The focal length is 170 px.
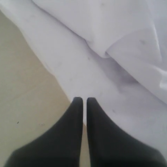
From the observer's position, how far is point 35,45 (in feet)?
0.65

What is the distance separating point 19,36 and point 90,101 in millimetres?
130

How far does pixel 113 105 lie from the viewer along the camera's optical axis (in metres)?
0.21

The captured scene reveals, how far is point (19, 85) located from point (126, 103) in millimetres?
128

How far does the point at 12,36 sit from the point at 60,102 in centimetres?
9.3

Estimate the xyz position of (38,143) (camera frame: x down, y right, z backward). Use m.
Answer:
(0.024, -0.018, -0.070)

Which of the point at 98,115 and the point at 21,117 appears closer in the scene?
the point at 98,115

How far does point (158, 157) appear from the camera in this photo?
6.1 centimetres

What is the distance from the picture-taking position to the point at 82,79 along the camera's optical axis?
20.5cm

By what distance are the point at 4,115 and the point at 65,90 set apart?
0.234ft

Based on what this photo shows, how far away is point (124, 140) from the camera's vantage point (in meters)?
0.07

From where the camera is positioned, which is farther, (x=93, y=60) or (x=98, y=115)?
(x=93, y=60)

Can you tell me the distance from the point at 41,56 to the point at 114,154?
0.16m

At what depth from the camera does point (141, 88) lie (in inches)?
8.39

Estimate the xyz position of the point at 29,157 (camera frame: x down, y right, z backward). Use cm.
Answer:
(2.5, -1.8, -5.9)

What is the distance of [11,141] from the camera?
192 millimetres

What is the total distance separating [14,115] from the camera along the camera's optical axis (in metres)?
0.19

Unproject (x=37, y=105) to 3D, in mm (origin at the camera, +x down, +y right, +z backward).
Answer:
(26, -52, -199)

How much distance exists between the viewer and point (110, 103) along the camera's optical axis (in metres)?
0.21

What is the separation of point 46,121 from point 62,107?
0.02m
